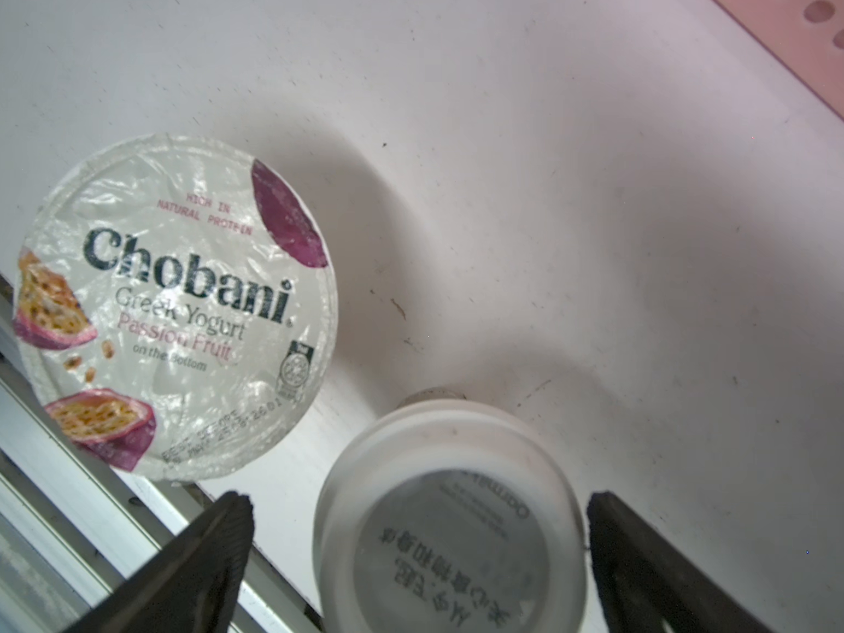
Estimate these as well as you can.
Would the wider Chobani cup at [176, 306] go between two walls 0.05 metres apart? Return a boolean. False
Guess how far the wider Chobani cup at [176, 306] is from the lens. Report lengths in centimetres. 10.9 centimetres.
